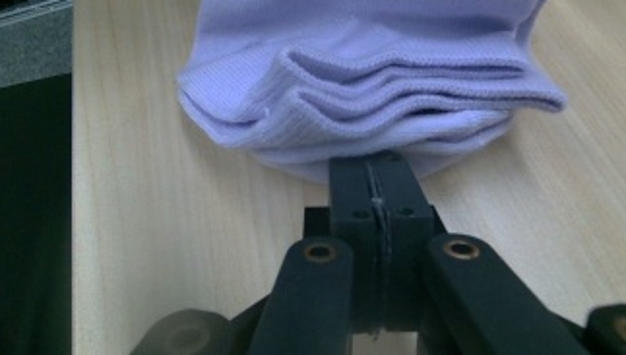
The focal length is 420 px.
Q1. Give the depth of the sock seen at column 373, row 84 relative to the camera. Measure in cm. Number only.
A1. 10.4

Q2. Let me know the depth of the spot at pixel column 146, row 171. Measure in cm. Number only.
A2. 13.1

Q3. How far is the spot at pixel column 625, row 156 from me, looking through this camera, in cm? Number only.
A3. 11.4

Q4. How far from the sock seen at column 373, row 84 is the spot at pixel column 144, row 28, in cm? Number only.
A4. 10.2

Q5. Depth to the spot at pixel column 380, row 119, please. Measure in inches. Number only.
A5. 3.8

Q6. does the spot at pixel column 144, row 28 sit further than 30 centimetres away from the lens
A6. no

